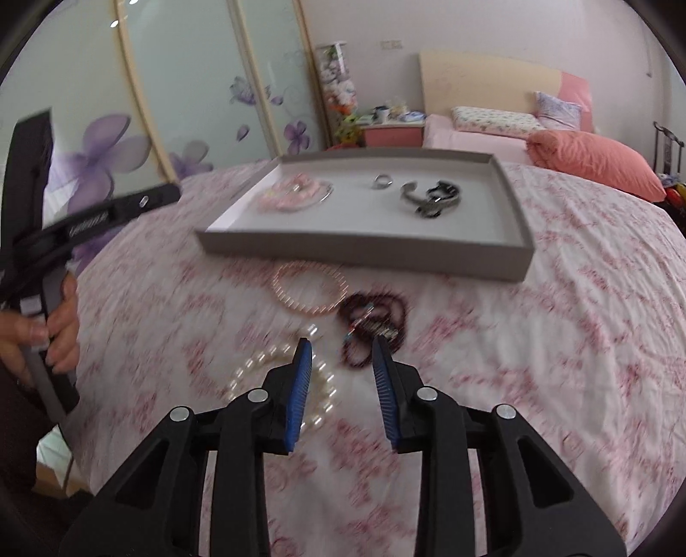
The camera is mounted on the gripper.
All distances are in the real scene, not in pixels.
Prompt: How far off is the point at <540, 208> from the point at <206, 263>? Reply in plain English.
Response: The Euclidean distance from the point at <206, 263> to the point at <540, 208> measures 39.1 cm.

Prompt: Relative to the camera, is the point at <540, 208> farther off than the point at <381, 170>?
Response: No

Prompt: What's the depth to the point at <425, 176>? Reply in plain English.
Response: The camera sees the point at <425, 176> at a depth of 31.4 cm.

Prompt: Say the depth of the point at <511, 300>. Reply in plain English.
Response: The camera sees the point at <511, 300> at a depth of 16.5 cm.

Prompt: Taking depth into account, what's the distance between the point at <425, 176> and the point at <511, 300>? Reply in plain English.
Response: The point at <425, 176> and the point at <511, 300> are 21.1 cm apart.

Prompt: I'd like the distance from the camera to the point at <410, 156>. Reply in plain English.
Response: In camera coordinates, the point at <410, 156> has a depth of 32.9 cm.

